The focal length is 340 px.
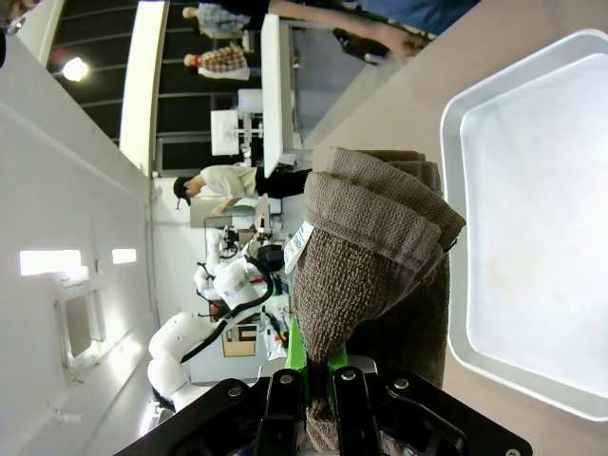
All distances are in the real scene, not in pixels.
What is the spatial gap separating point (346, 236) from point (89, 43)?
6221 mm

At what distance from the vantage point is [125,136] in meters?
4.72

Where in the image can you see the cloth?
[370, 256]

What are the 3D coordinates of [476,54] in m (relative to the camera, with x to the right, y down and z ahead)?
(0.228, -0.239, 0.376)

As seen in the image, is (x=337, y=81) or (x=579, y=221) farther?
(x=337, y=81)

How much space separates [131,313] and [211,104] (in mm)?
3722

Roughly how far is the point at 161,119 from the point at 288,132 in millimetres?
4463

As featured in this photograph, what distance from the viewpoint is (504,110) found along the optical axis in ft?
1.14

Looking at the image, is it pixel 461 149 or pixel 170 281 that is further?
pixel 170 281

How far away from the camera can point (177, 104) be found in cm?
545.0

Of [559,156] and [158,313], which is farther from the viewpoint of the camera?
[158,313]

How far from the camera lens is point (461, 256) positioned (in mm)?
438

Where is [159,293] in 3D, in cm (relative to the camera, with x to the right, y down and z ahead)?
(-231.3, 92.2, 515.8)

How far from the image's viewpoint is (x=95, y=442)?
2.28 meters

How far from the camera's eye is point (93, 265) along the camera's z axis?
3052mm

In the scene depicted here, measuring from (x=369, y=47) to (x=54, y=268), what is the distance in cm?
298.5

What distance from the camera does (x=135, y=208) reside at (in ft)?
15.09

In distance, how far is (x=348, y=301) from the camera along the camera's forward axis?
4.77 inches
